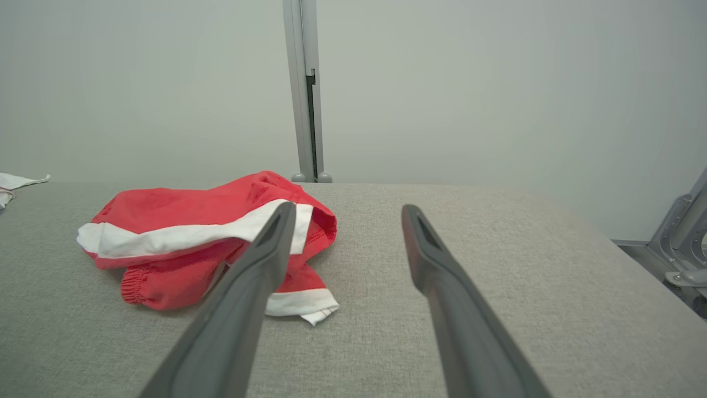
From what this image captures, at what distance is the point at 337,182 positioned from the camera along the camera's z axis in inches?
29.05

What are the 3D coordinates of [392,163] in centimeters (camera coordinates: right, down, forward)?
(10.4, -8.4, 70.2)

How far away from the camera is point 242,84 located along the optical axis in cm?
62.1

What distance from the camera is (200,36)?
0.576 meters

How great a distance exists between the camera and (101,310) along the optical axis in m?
0.210

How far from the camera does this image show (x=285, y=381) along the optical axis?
172mm

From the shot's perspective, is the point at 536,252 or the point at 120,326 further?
the point at 536,252

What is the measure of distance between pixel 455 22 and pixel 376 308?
57.8 centimetres

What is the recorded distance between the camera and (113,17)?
0.564 m

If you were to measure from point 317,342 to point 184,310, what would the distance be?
0.112m

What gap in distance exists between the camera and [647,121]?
0.593m

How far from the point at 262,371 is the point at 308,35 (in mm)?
606

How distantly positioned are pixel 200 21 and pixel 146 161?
410mm

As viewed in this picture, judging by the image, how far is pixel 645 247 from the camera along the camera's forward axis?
721 mm

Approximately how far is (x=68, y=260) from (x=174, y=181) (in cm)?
54.8

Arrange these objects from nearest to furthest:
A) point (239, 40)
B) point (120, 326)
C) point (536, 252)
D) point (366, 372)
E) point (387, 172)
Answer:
point (366, 372), point (120, 326), point (536, 252), point (239, 40), point (387, 172)

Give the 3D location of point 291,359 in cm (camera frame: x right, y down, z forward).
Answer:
(-4.2, 11.3, 18.4)

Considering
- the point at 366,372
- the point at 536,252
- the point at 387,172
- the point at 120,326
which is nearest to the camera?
the point at 366,372

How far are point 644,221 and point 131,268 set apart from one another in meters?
1.123

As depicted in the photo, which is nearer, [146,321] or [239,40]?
[146,321]

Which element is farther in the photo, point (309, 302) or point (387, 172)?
point (387, 172)

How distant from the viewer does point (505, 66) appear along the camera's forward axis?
0.570 metres

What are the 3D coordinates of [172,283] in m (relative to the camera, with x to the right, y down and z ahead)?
(-0.126, 0.061, 0.185)
